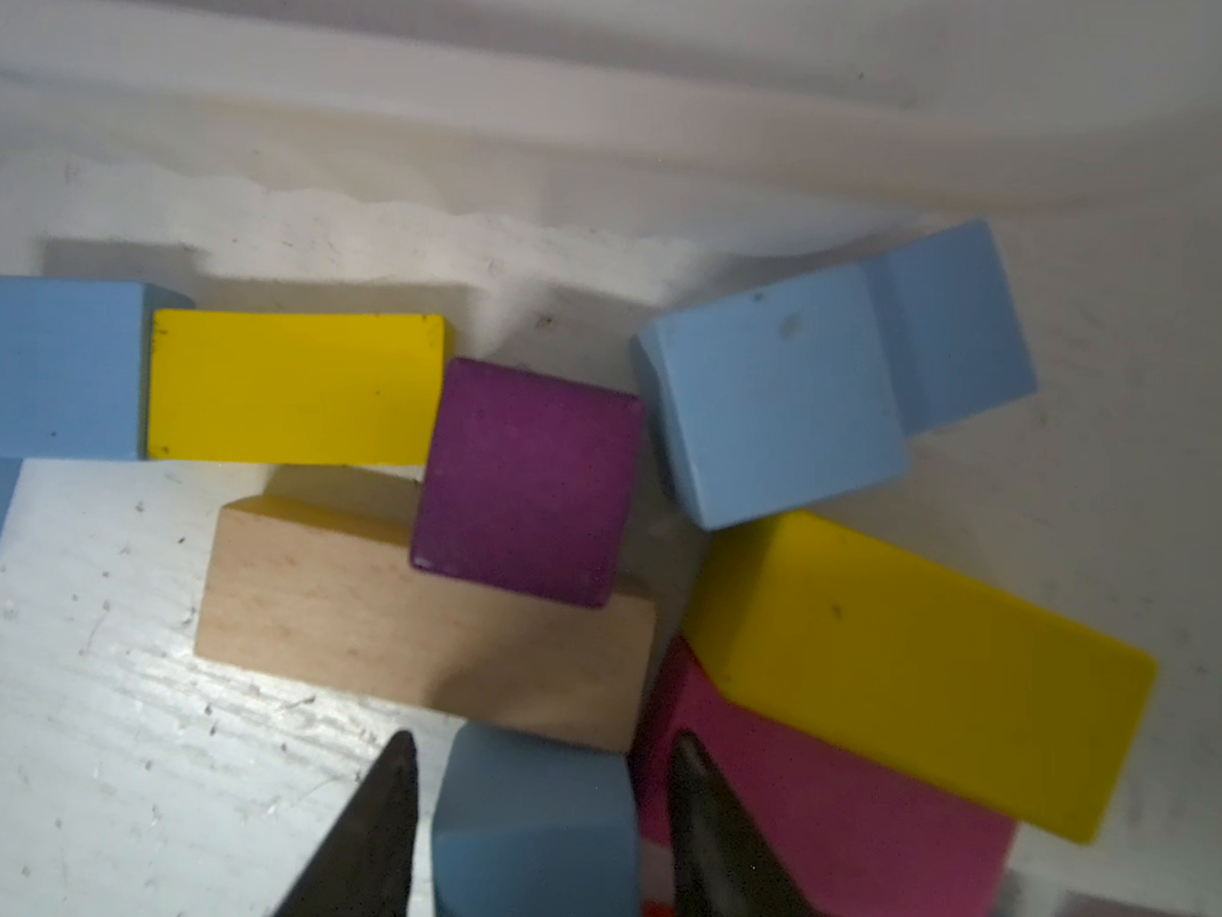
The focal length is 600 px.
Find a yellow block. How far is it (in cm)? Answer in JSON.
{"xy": [842, 635], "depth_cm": 8.6}
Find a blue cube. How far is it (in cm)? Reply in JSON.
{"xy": [539, 896], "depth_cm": 8.5}
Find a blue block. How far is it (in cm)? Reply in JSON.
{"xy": [58, 339], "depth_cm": 10.0}
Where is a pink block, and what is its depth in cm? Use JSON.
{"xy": [889, 851], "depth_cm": 9.8}
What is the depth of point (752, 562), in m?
0.091
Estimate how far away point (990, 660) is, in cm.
8.6
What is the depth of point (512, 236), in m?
0.113
